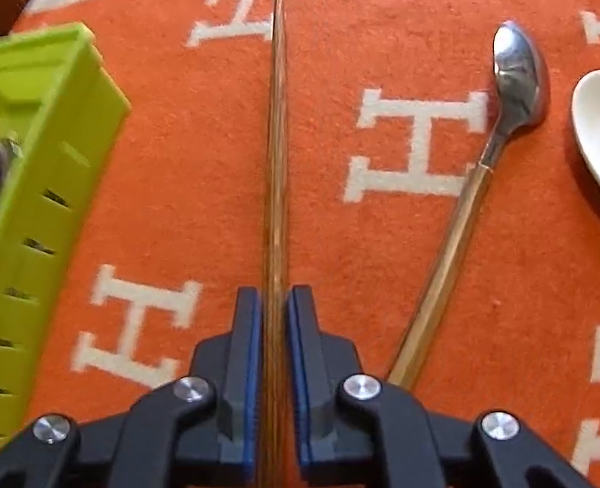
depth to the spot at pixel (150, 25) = 20.2 cm
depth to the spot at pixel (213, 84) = 17.7 cm
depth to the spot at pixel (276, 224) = 14.1 cm
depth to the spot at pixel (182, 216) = 16.1 cm
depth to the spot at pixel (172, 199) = 16.5 cm
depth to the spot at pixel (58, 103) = 14.3 cm
